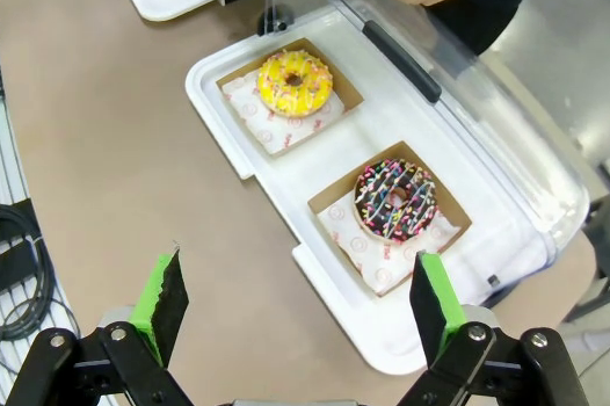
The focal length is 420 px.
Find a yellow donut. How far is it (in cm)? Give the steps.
Location: (295, 82)
Edge pixels: (258, 84), (332, 84)
Span in the image = 332 − 258 = 74 px
Actual span ≈ 9.4 cm
Distance from the camera = focal length × actual span / span in the image = 420 × 9.4 / 74 = 53.4 cm
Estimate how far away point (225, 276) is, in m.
0.442
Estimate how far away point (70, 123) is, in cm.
52.9
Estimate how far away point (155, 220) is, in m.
0.469
